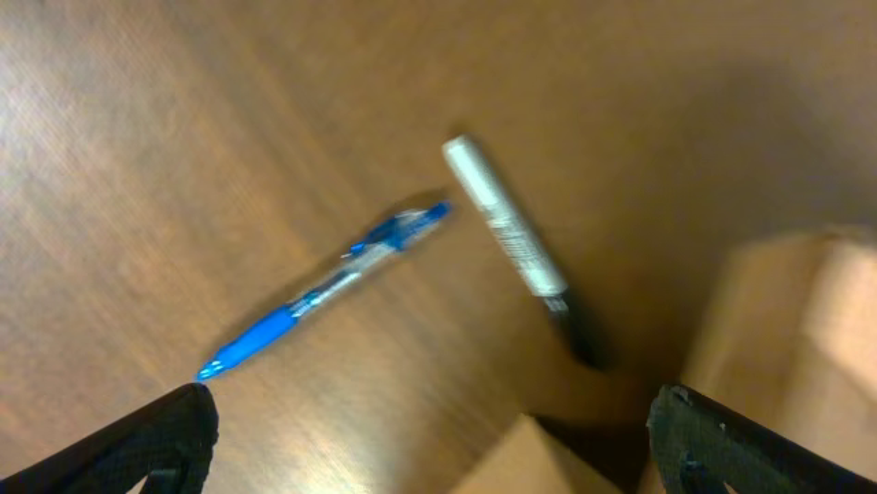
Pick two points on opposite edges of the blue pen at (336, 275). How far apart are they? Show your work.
True size ≈ 14.4 cm
Edge pixels: (199, 372), (443, 201)
Apparent size = √((443 - 199)² + (372 - 201)²) = 298 px
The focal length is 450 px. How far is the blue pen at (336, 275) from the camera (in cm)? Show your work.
Depth = focal length · true size / apparent size = 450 · 14.4 / 298 = 21.7 cm
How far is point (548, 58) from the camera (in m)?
0.213
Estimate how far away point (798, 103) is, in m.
0.230
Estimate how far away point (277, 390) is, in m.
0.222
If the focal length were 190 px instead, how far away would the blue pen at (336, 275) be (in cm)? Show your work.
Depth = focal length · true size / apparent size = 190 · 14.4 / 298 = 9.2 cm
